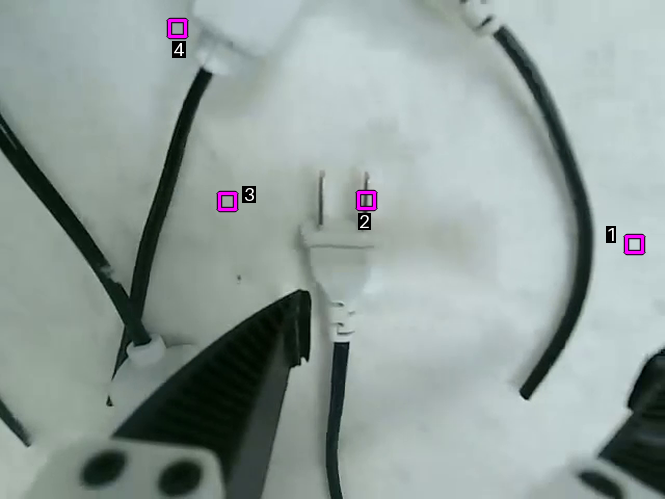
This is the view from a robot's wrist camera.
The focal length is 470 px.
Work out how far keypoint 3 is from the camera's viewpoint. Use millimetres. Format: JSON {"answer_mm": 146}
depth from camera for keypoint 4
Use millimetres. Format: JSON {"answer_mm": 126}
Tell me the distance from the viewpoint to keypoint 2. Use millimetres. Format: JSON {"answer_mm": 141}
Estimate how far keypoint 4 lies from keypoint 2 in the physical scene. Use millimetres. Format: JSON {"answer_mm": 69}
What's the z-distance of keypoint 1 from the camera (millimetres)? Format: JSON {"answer_mm": 139}
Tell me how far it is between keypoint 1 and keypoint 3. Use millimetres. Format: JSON {"answer_mm": 123}
